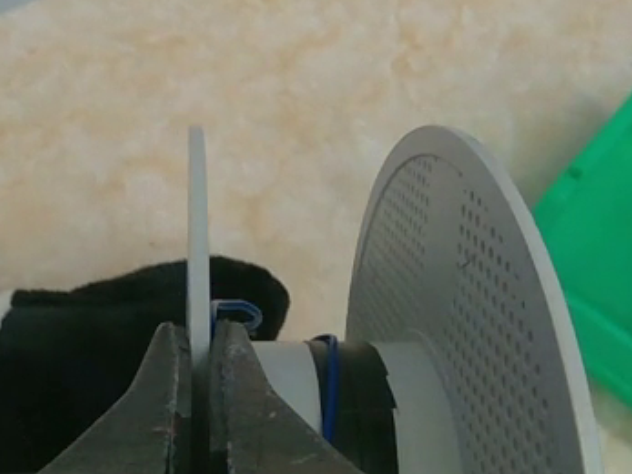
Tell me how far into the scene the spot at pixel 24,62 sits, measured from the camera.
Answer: About 494 mm.
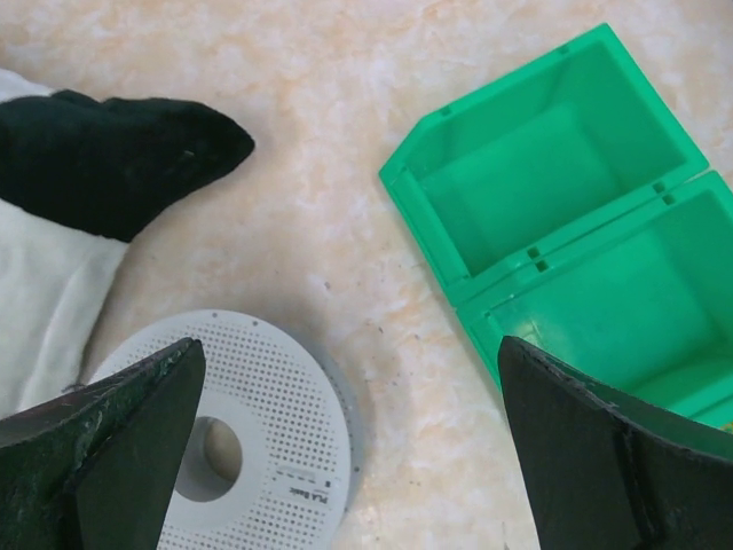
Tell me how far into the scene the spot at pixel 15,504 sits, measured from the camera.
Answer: About 67 mm.
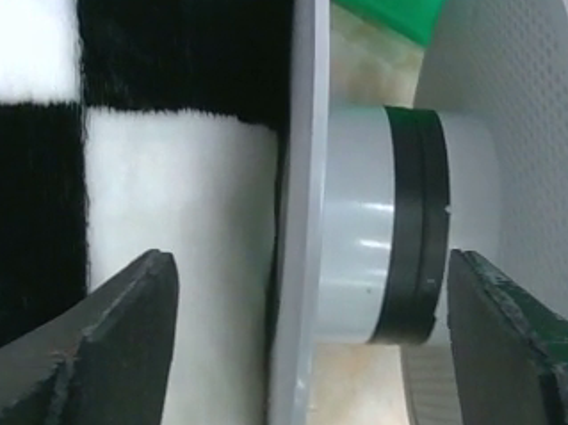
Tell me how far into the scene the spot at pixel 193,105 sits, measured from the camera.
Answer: About 208 mm.
